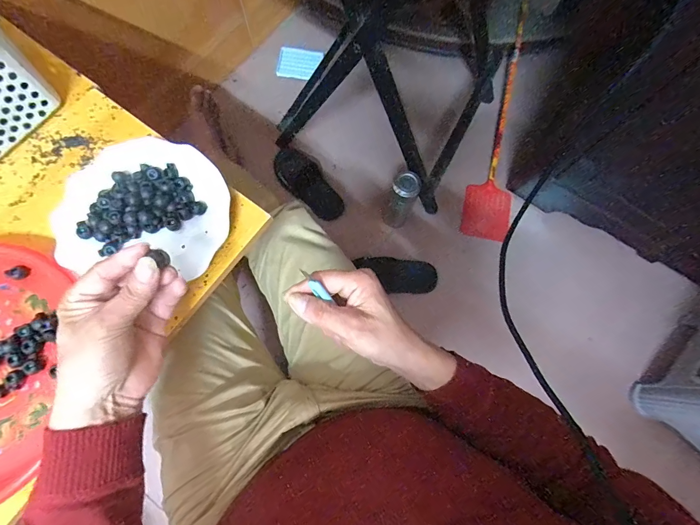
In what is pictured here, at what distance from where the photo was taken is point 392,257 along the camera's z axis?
0.940 meters

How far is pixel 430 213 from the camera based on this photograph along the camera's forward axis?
2.938ft

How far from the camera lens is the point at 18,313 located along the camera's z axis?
36.8cm

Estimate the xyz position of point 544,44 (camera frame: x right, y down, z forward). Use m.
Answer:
(0.418, -0.468, 0.740)

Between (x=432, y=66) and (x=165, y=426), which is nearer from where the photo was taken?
(x=165, y=426)

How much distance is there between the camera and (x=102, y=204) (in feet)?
1.240

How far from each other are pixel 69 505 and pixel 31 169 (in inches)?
14.92

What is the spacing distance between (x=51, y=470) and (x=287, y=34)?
110.0 cm

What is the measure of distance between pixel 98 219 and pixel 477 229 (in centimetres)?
85.6

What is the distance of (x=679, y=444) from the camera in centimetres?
100.9

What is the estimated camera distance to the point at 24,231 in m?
0.392

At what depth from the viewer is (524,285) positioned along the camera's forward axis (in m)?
1.144

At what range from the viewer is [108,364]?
0.259 m

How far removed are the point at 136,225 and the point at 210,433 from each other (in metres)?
0.245

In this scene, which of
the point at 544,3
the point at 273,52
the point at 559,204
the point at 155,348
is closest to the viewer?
the point at 155,348

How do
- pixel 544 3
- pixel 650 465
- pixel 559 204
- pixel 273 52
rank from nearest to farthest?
pixel 544 3 < pixel 559 204 < pixel 273 52 < pixel 650 465

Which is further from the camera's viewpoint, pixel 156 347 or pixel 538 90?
pixel 538 90

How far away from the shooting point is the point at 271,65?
1012mm

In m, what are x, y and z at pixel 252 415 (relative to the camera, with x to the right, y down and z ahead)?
(-0.117, 0.184, 0.413)

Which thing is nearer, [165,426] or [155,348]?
[155,348]

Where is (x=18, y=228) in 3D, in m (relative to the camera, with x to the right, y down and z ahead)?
(-0.379, -0.039, 0.393)

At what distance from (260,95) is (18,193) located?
783 millimetres

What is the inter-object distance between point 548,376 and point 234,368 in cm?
119.8
